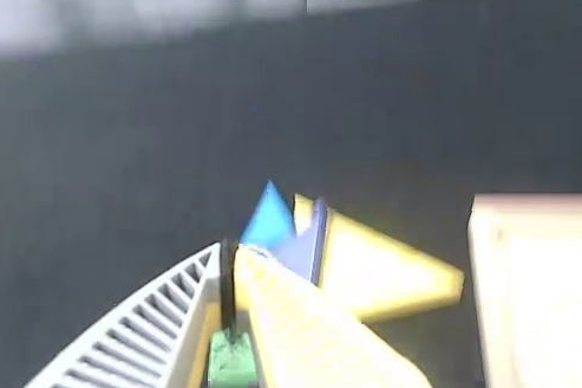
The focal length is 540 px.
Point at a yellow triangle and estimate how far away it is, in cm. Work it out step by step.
Pixel: (380, 278)
Opposite edges: (325, 254), (435, 306)
Size in pixels = sqrt((435 - 325)**2 + (306 - 254)**2) = 122 px
Real size ~ 5.8 cm
Depth = focal length * real size / size in pixels = 540 * 5.8 / 122 = 25.7 cm
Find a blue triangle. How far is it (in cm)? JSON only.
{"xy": [270, 225], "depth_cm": 29.8}
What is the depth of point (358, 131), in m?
0.340
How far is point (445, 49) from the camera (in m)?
0.377
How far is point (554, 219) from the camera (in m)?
0.271
